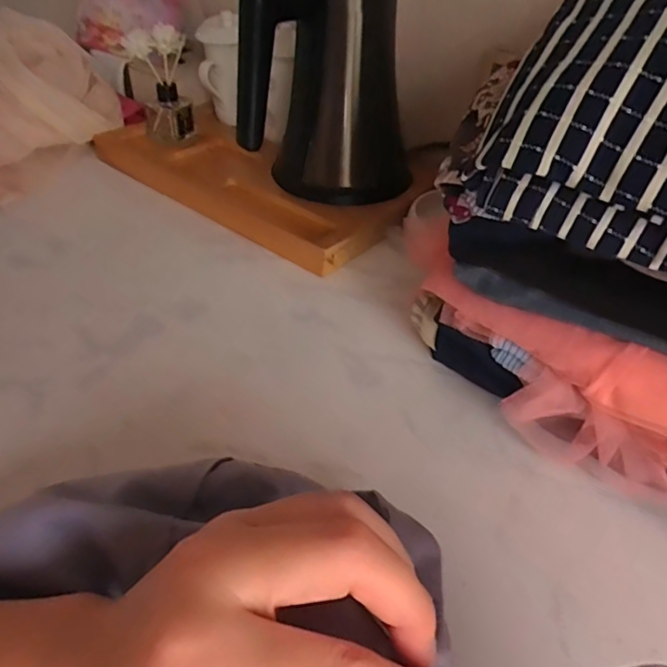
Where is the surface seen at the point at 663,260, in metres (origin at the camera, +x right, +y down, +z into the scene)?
(0.130, -0.029, 0.207)

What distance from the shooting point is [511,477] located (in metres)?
0.332

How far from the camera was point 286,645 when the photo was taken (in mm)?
132

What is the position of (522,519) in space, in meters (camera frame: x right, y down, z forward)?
(0.111, 0.109, 0.308)

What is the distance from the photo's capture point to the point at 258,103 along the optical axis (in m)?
0.461

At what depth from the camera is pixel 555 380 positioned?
30.8 centimetres

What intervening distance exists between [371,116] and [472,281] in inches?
11.10

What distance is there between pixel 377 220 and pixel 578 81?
34.4 centimetres

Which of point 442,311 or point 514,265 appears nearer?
point 514,265

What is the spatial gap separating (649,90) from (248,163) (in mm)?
456

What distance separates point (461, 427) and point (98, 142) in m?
0.553

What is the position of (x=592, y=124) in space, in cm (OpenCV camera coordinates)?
(9.8, -7.9, 19.9)

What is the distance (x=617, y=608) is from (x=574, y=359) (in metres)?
0.129

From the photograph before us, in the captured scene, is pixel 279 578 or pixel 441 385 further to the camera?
pixel 441 385

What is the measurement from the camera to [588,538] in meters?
0.301

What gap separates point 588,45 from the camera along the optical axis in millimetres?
212

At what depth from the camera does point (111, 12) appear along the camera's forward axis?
0.728m

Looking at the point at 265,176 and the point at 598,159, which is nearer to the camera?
the point at 598,159

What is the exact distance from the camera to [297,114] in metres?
0.511

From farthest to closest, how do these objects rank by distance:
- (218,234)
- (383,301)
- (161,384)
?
(218,234)
(383,301)
(161,384)

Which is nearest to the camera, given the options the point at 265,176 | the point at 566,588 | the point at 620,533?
the point at 566,588

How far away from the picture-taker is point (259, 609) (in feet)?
0.462

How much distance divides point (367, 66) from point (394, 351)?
0.921 ft
